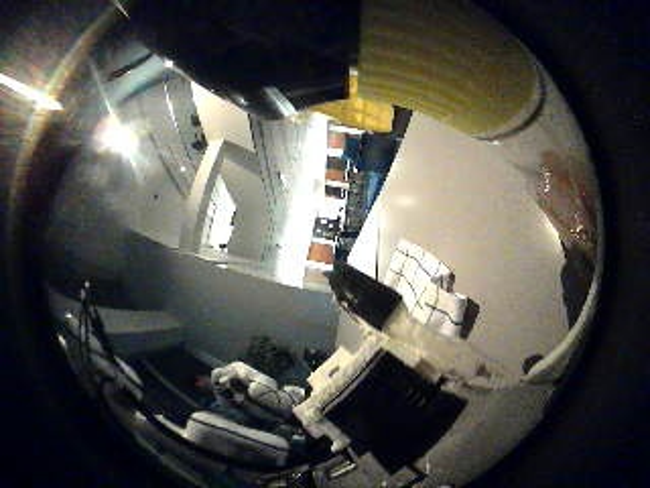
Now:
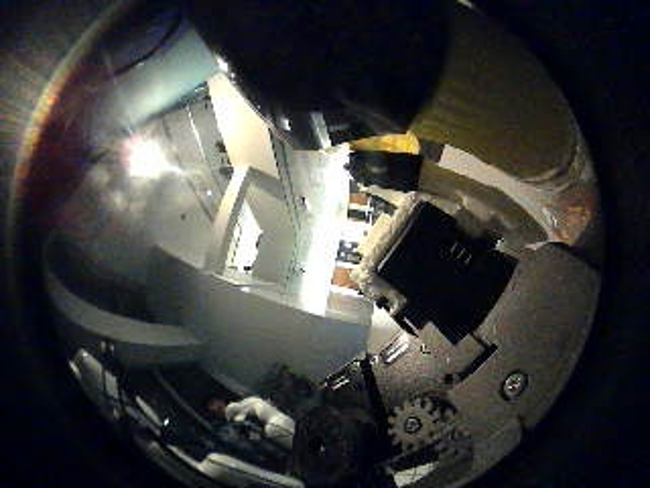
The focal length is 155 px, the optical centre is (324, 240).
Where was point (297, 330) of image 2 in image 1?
[275, 303]
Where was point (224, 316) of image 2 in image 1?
[203, 294]
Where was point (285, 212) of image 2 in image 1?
[260, 187]
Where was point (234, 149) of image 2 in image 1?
[208, 122]
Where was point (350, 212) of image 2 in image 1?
[327, 189]
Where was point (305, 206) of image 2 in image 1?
[281, 181]
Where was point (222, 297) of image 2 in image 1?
[199, 276]
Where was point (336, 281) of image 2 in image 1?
[312, 257]
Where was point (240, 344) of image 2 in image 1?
[221, 322]
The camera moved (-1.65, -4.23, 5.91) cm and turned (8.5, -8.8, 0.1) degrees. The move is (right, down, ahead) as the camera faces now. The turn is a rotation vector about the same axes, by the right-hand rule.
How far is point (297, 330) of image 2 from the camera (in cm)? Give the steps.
In image 1: (275, 303)
Lens distortion: too large to triangulate
Depth by eye ≈ 208.2 cm
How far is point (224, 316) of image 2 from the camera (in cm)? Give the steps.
In image 1: (203, 294)
Lens distortion: too large to triangulate
Depth by eye ≈ 232.0 cm
